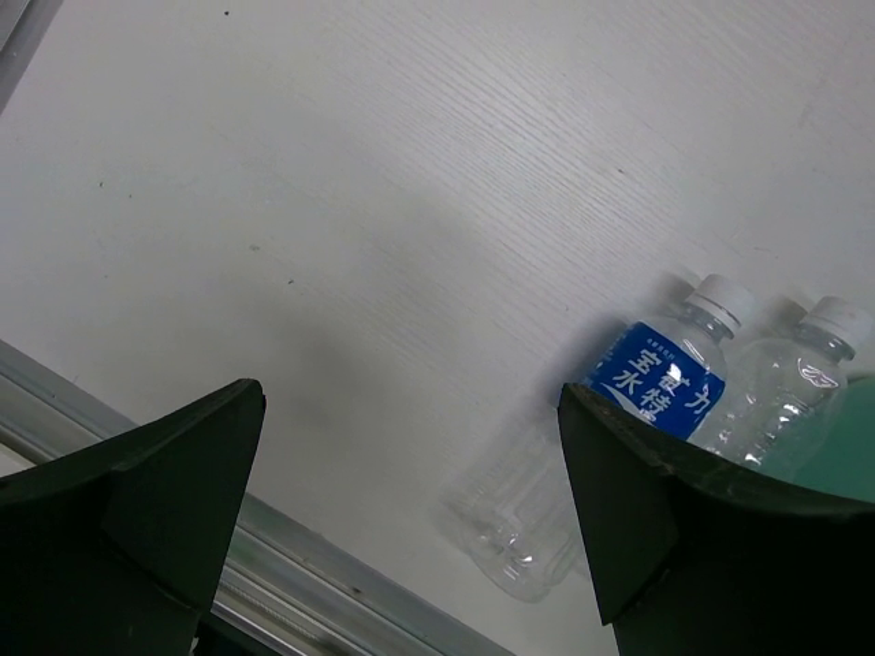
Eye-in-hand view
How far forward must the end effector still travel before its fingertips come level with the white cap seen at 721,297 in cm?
11.2 centimeters or so.
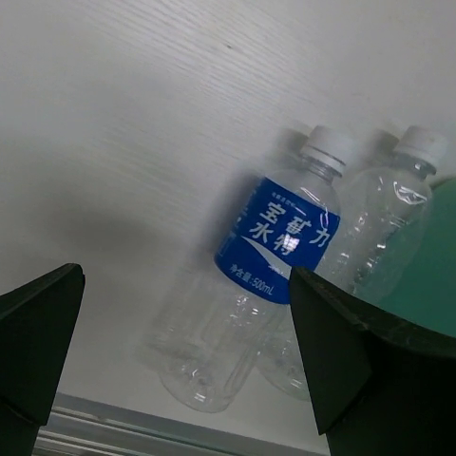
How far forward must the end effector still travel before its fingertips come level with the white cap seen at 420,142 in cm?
11.6 centimeters or so.
